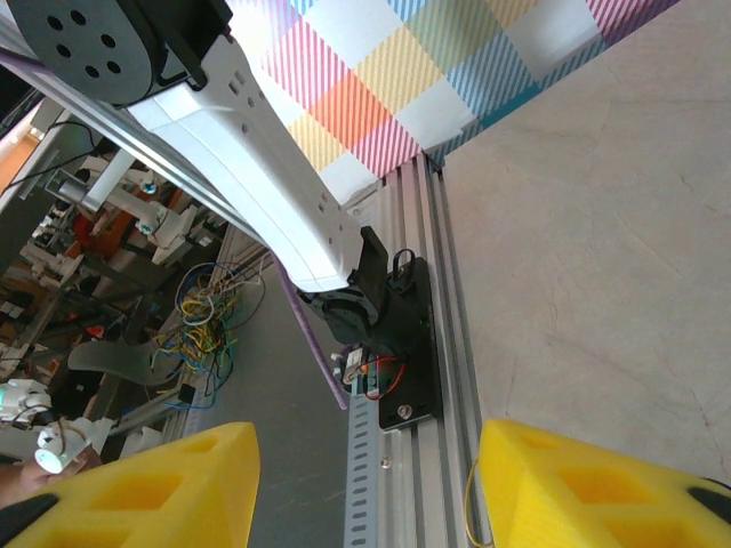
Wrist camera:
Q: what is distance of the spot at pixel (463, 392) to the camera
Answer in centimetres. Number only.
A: 40.5
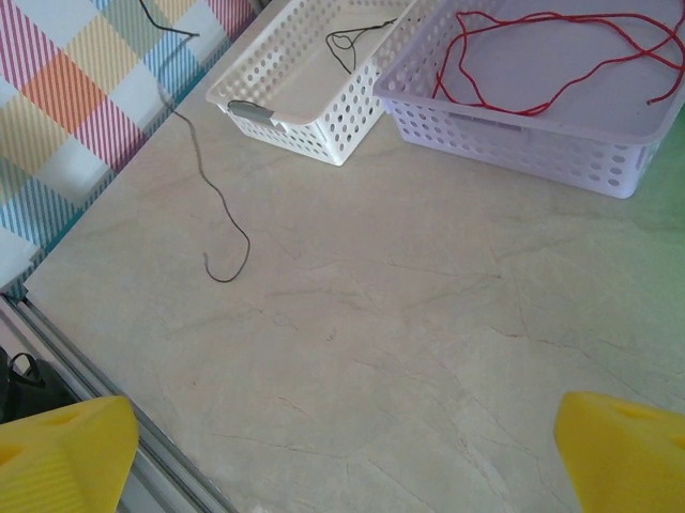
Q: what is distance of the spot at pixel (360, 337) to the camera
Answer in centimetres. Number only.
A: 38.4
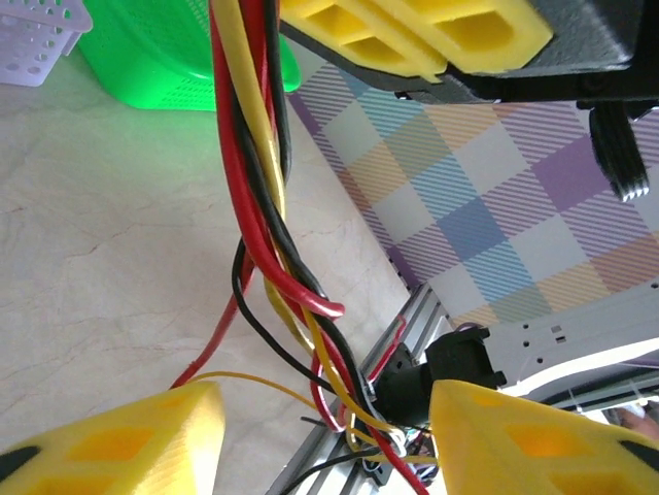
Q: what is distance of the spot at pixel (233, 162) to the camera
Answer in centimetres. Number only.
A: 8.0
